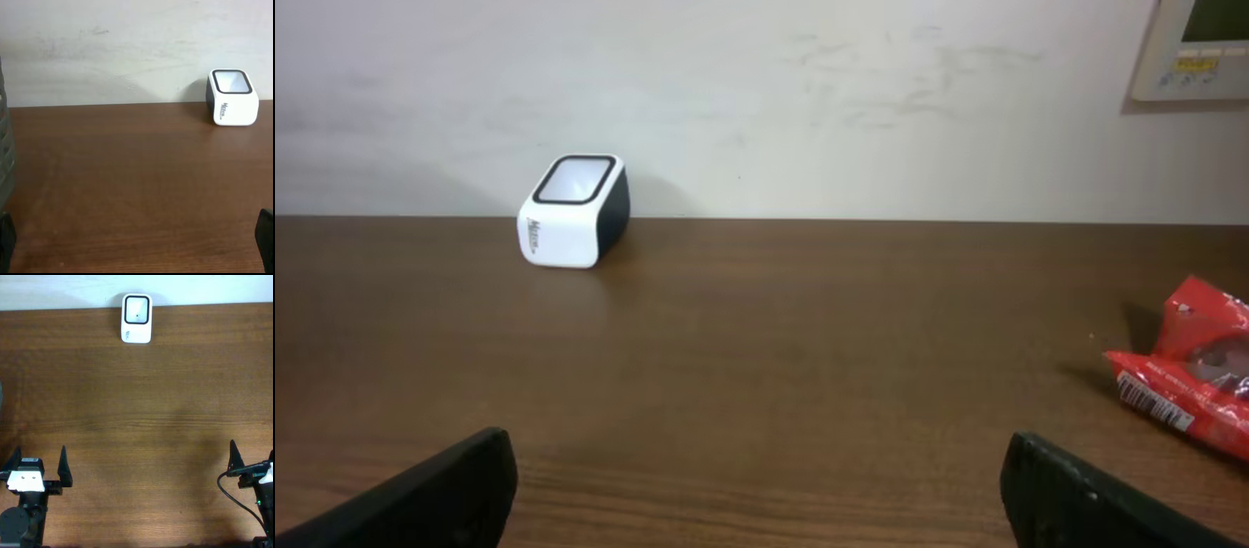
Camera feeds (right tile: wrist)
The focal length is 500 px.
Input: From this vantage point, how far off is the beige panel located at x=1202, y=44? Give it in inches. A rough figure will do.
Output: About 20 inches.
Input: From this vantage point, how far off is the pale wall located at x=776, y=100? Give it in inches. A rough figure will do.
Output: About 23 inches.
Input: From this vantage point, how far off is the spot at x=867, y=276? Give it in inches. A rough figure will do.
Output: About 20 inches.
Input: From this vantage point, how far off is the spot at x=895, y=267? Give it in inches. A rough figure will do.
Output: About 20 inches.
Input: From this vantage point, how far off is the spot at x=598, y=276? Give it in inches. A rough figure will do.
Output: About 20 inches.
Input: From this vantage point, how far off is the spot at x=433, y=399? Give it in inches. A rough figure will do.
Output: About 14 inches.
